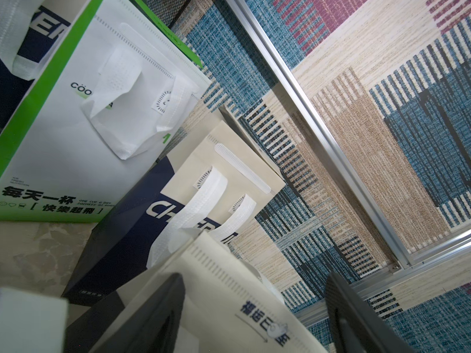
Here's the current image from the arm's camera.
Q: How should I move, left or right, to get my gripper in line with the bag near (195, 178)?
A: Left
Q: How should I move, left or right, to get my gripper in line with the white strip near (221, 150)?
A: Left
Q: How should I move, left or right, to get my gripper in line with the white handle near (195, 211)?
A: Left
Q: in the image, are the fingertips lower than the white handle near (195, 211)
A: Yes
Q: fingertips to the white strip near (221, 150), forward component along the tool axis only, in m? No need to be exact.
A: 0.13 meters
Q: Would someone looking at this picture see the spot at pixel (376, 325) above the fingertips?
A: No
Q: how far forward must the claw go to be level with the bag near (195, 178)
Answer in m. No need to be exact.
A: 0.12 meters
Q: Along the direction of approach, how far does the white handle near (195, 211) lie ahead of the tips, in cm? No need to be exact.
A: 9 centimeters
